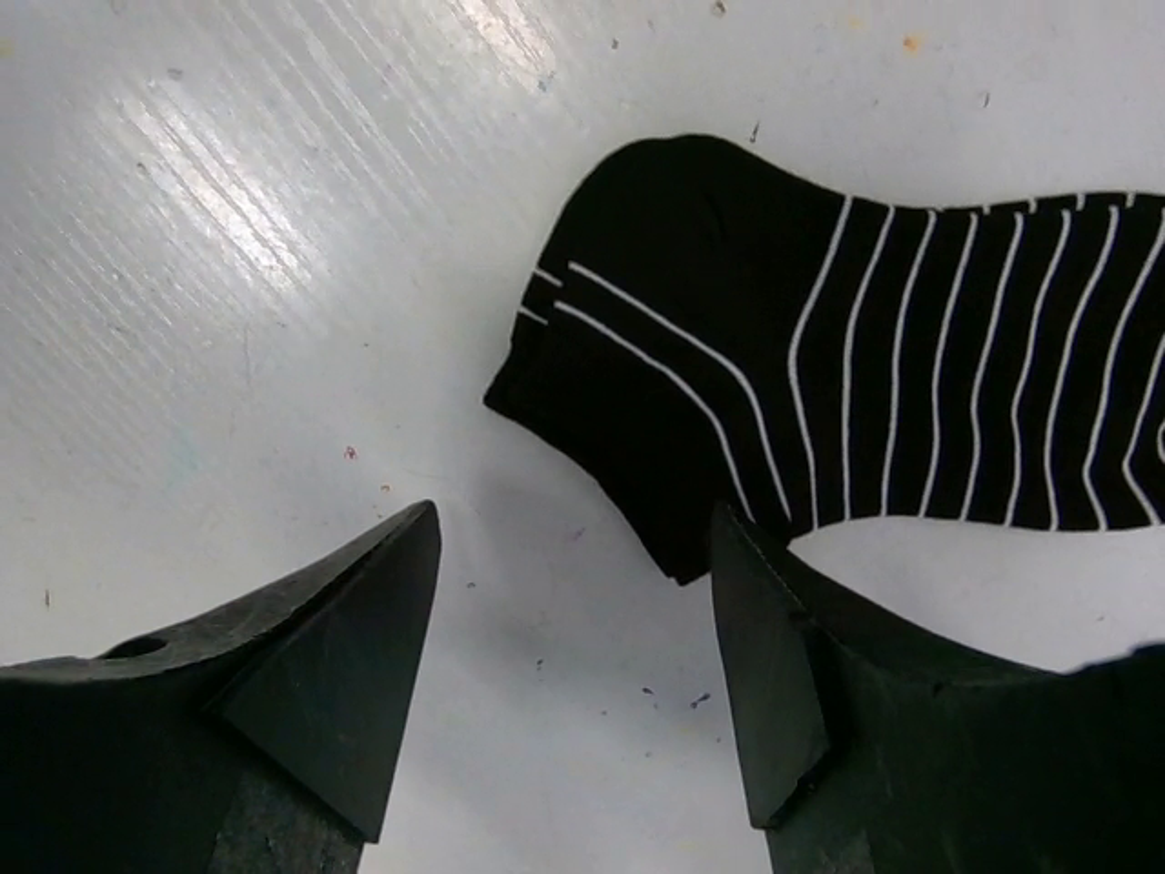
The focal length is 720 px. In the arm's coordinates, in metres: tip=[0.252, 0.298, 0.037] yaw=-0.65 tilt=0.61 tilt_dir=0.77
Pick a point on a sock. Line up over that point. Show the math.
Sock: pixel (767, 341)
Where the gripper would land: (565, 480)
Gap right in the picture ≈ 0.047 m
Gap up in the picture ≈ 0.033 m
Picture right, in the arm's axes = (cos(yaw), sin(yaw)) = (cos(-0.65), sin(-0.65)) = (0.796, -0.605)
Picture up, in the arm's axes = (-sin(yaw), cos(yaw)) = (0.605, 0.796)
Move = gap right × picture right + gap up × picture up = 0.047 × (0.796, -0.605) + 0.033 × (0.605, 0.796) = (0.057, -0.002) m
Target = tip + move = (0.252, 0.298) + (0.057, -0.002) = (0.309, 0.296) m
Length of the move = √(0.057² + (-0.002)²) = 0.057 m
Lined up already (within 0.02 m)? 0.057 ≥ 0.02, so no
